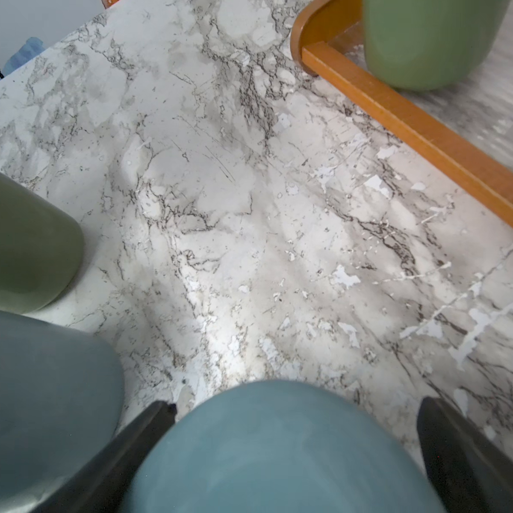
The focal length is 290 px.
Question: How much up-down offset separates the tabled green canister near <429, 39> from the TCP's approach line in the tool frame, in meters?
Answer: 0.113 m up

Question: Say whether the arm needs to shift left or right to align with the tabled green canister near <429, 39>.
Answer: right

Question: distance camera the tabled green canister near <429, 39>
(in meters)
Answer: 0.142 m

